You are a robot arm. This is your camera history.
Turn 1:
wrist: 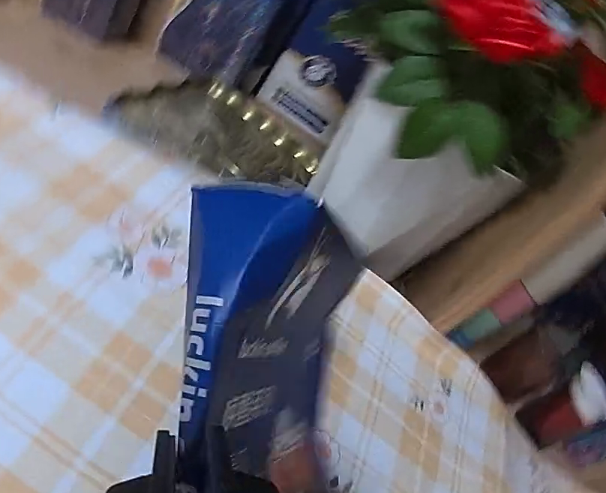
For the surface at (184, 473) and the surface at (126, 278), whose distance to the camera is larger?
surface at (126, 278)
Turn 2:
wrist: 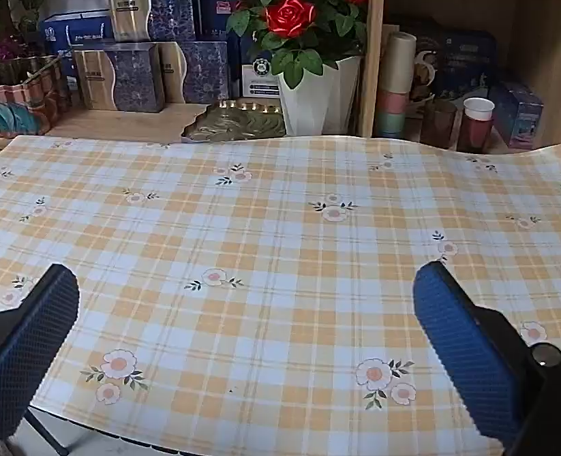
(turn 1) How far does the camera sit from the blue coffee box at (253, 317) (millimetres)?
122
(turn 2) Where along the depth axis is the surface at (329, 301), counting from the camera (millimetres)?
497
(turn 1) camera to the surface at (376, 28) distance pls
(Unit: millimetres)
334
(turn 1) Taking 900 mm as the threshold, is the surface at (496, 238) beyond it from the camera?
No.
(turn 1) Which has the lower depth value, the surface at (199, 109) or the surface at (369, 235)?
surface at (369, 235)
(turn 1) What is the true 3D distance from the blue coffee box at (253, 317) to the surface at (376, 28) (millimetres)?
295
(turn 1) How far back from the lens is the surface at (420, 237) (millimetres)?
407
